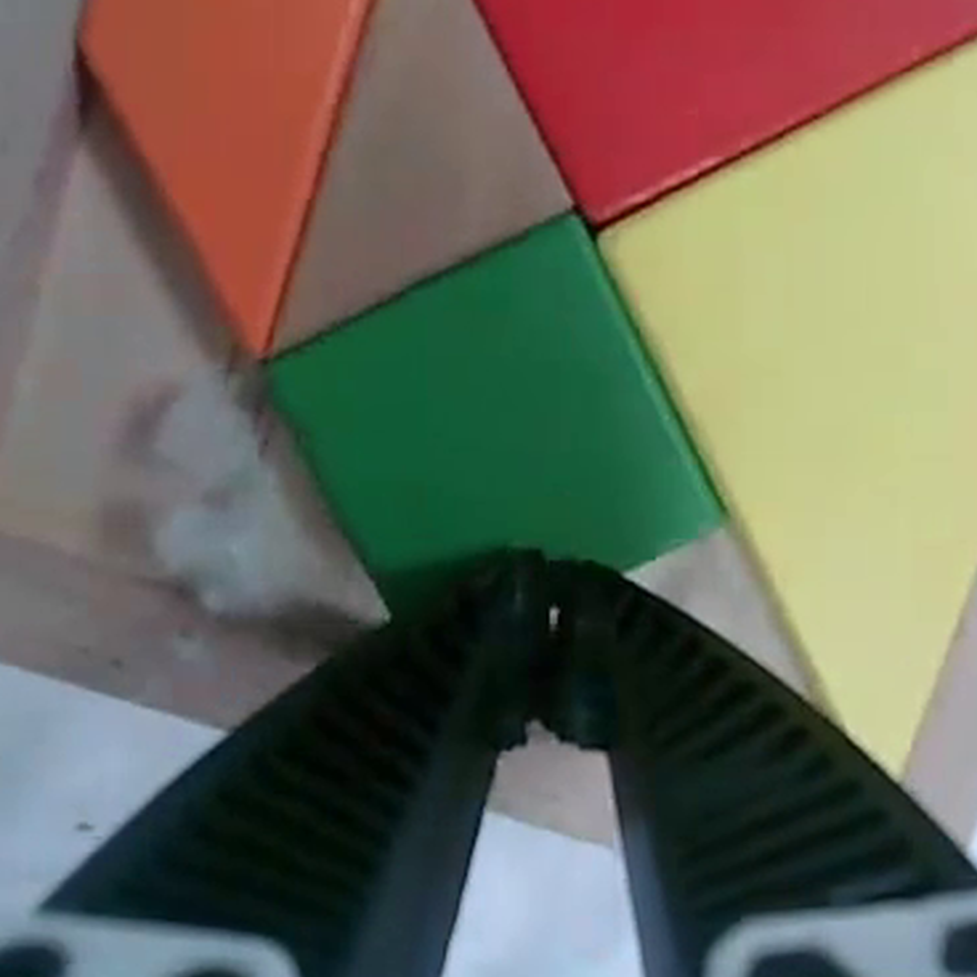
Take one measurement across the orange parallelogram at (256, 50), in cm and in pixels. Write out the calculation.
Real size ≈ 2.4 cm
Edges: (85, 5), (349, 75)
Size in pixels = √((349 − 85)² + (75 − 5)²) = 273 px
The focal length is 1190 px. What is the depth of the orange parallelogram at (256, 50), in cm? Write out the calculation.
Distance from the camera = focal length × real size ÷ size in pixels = 1190 × 2.4 ÷ 273 = 10.5 cm
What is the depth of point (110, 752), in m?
0.128
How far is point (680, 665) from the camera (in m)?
0.107
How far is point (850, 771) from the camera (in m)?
0.093
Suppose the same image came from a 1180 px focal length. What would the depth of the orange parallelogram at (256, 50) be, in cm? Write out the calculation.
Distance from the camera = focal length × real size ÷ size in pixels = 1180 × 2.4 ÷ 273 = 10.4 cm
